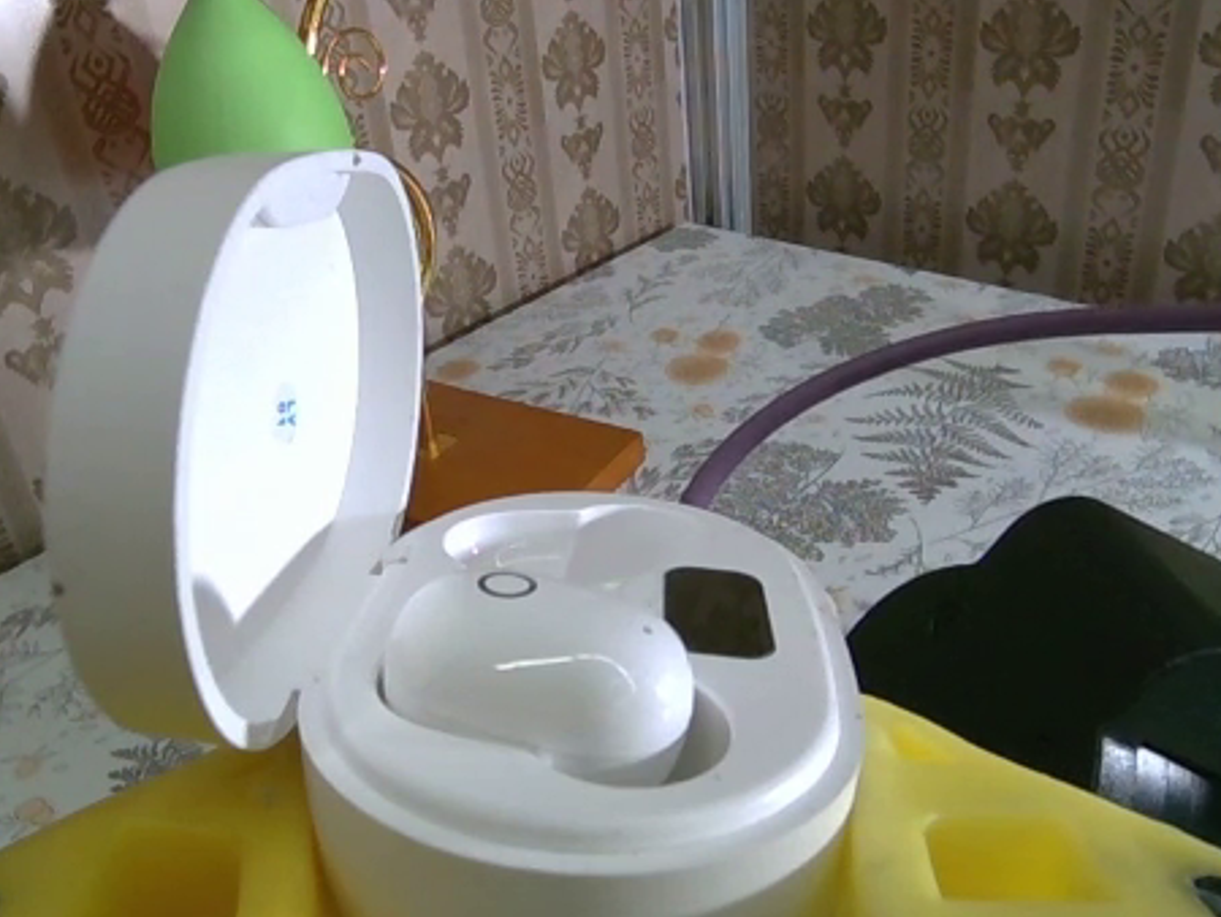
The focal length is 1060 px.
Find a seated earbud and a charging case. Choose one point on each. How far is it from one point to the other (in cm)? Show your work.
Seated earbud: pixel (511, 657), depth ≈ 7.3 cm
Charging case: pixel (231, 421), depth ≈ 8.4 cm
Offset across the image ≈ 2.8 cm
Depth offset = 8.4 - 7.3 = 1.1 cm
Total distance = √(offset across the image² + depth offset²) = √(2.8² + 1.1²) = 3.0 cm
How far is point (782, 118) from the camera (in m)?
0.884
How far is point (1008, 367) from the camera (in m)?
0.643
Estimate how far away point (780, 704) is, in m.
0.074
